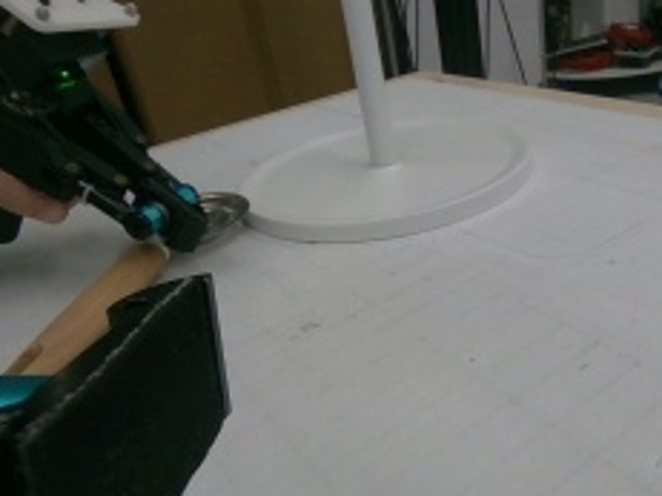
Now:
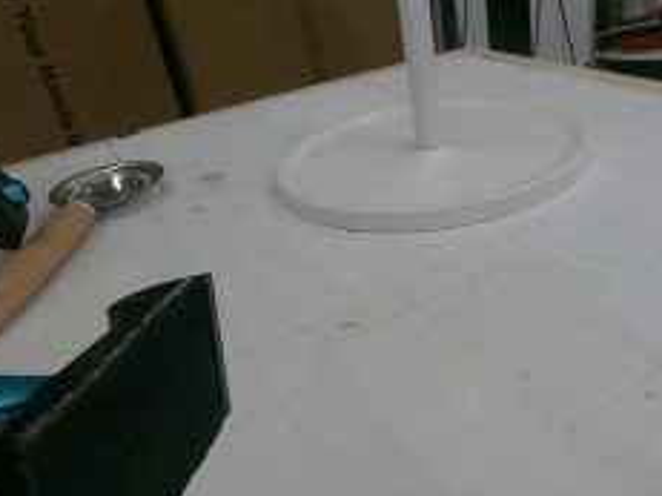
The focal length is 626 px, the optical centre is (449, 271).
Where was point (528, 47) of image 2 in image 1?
[480, 69]
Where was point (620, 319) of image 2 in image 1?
[558, 306]
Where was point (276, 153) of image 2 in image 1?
[237, 176]
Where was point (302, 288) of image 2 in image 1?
[266, 296]
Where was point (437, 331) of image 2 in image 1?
[392, 326]
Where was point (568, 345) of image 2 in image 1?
[512, 330]
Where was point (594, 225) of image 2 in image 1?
[536, 226]
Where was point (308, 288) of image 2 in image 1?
[272, 296]
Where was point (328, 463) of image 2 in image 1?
[296, 444]
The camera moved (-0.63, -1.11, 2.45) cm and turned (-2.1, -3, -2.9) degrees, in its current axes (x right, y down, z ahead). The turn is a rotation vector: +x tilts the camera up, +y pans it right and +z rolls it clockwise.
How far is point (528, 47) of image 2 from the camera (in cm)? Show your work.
Match in image 1: (480, 69)
Lens distortion: small
With the camera's turn undone = (480, 69) rotated by (2.1, 3, 2.9) degrees = (525, 45)
Shift in x = 525 - 528 = -3 px, too small to triangulate
Depth ≈ 152.8 cm
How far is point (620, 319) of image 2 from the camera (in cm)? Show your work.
Match in image 1: (558, 306)
Lens distortion: small
With the camera's turn undone = (558, 306) rotated by (2.1, 3, 2.9) degrees = (591, 290)
Shift in x = 591 - 620 = -29 px
Pixels from centre = 591 - 449 = 142 px
Depth = (focal length × move right - pixels from centre × move ahead) / shift = (626 × (-0.63) - 142 × 2.45) / (-29) = (-394.38 - 347.9) / (-29) = -742.28 / (-29) = 25.6 cm
